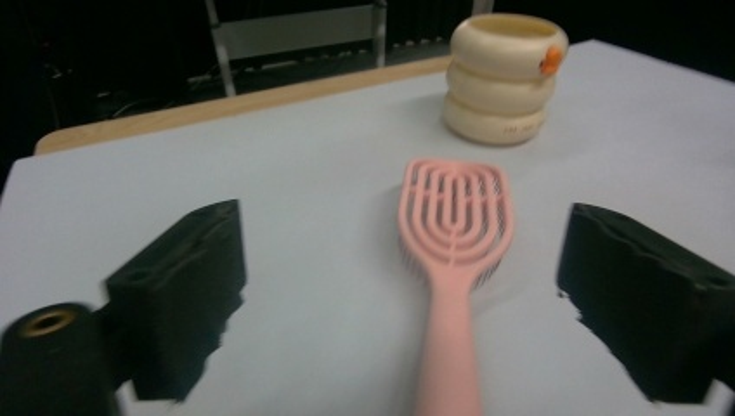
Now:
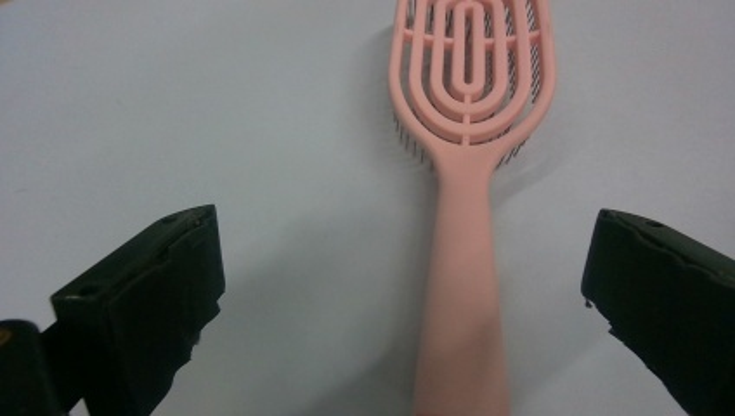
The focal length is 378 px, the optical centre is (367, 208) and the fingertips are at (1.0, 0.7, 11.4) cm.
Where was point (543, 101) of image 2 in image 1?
[506, 238]
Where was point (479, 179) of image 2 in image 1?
[462, 288]
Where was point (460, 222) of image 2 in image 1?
[447, 317]
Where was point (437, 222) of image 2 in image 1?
[430, 317]
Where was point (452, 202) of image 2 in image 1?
[442, 303]
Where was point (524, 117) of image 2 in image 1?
[494, 247]
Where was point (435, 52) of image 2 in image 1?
[431, 203]
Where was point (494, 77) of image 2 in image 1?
[472, 222]
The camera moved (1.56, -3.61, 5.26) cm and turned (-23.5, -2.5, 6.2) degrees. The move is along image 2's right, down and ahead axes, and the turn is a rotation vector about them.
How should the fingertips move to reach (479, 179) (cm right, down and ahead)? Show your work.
Same point in image 1: (462, 288)
Lens distortion: small
With the camera's turn undone = (462, 288) rotated by (23.5, 2.5, -6.2) degrees = (480, 119)
Disparity in y = 119 − 179 = -60 px
Pixels from centre = 119 − 208 = -89 px
Depth = (focal length × move down − pixels from centre × move ahead) ÷ disparity = (378 × (-3.61) − (-89) × 5.26) ÷ (-60) = (-1364.58 − (-468.14)) ÷ (-60) = -896.44 ÷ (-60) = 14.9 cm
Right of the camera = (x − centre x) × depth ÷ focal length = (479 − 367) × 14.9 ÷ 378 = 4.4 cm
Down from the camera = (y − centre y) × depth ÷ focal length = (179 − 208) × 14.9 ÷ 378 = -1.1 cm
From the fingertips = (right, down, depth) − fingertips = (4.4, -1.1, 14.9) − (1.0, 0.7, 11.4) = (3.4, -1.8, 3.5) cm
Would closing now pinch that exact spot? no
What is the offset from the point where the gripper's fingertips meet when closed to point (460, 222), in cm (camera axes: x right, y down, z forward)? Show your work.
Same point in image 1: (447, 317)
Lens distortion: small
With the camera's turn undone = (447, 317) rotated by (23.5, 2.5, -6.2) degrees = (465, 149)
Disparity in y = 149 − 222 = -73 px
Pixels from centre = 149 − 208 = -59 px
Depth = (focal length × move down − pixels from centre × move ahead) ÷ disparity = (378 × (-3.61) − (-59) × 5.26) ÷ (-73) = (-1364.58 − (-310.34)) ÷ (-73) = -1054.24 ÷ (-73) = 14.4 cm
Right of the camera = (x − centre x) × depth ÷ focal length = (460 − 367) × 14.4 ÷ 378 = 3.5 cm
Down from the camera = (y − centre y) × depth ÷ focal length = (222 − 208) × 14.4 ÷ 378 = 0.5 cm
From the fingertips = (right, down, depth) − fingertips = (3.5, 0.5, 14.4) − (1.0, 0.7, 11.4) = (2.5, -0.2, 3.0) cm
Would closing now pinch that exact spot? no
